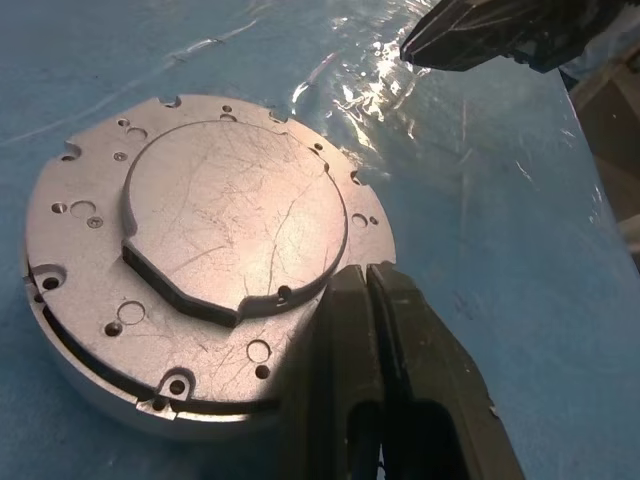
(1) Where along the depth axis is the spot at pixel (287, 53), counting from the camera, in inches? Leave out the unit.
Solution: 9.6
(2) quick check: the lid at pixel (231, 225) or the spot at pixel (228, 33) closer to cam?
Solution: lid at pixel (231, 225)
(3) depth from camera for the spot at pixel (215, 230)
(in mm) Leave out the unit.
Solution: 90
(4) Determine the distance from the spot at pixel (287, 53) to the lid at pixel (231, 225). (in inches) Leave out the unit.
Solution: 7.5
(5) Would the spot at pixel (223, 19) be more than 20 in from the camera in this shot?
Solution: No
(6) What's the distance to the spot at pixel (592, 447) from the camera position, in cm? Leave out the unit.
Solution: 14.9
